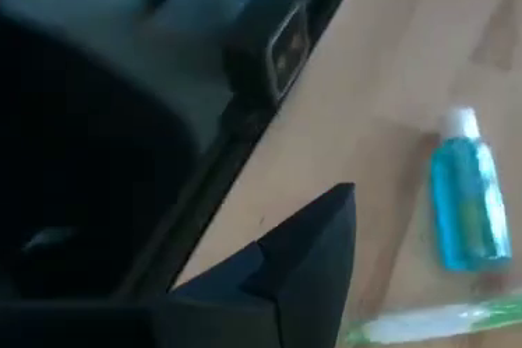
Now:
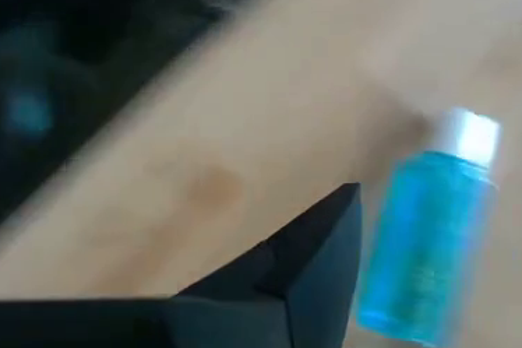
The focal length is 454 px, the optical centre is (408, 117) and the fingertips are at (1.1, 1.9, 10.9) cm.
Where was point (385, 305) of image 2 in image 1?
[457, 255]
